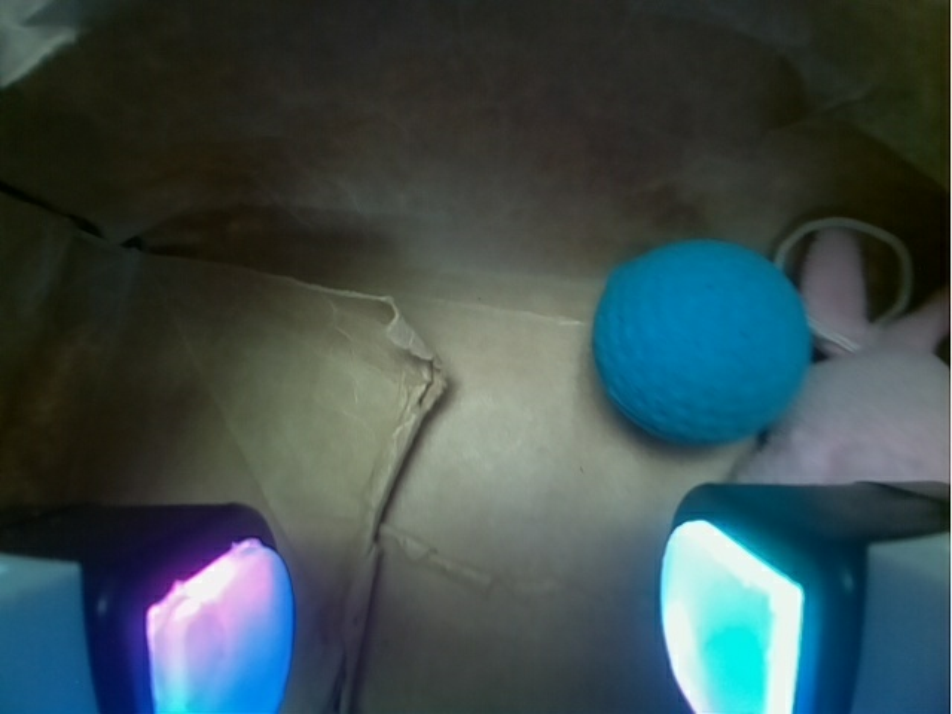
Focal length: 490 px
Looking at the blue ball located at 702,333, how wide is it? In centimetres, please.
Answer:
3.8 cm
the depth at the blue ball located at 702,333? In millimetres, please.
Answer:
85 mm
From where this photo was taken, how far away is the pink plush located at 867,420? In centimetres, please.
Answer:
8.1 cm
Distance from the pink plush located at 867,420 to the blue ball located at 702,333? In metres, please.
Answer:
0.033 m
